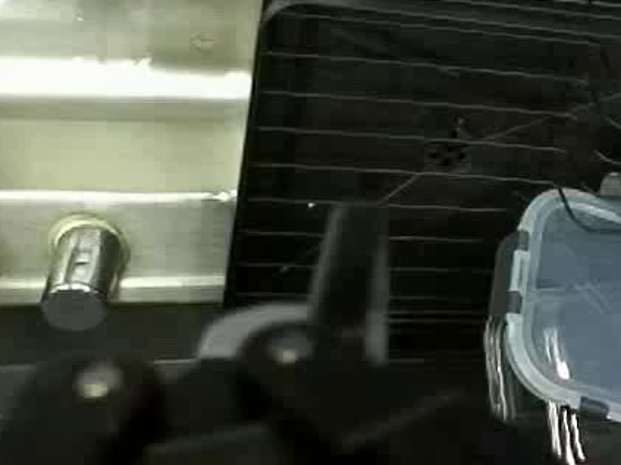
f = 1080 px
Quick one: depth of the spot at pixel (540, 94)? roughly 26.4 in
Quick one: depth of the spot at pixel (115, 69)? roughly 31.1 in
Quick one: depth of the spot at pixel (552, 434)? roughly 26.5 in
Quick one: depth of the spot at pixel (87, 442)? roughly 4.1 in
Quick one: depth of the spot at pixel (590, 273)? roughly 27.8 in
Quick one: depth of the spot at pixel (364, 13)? roughly 24.1 in
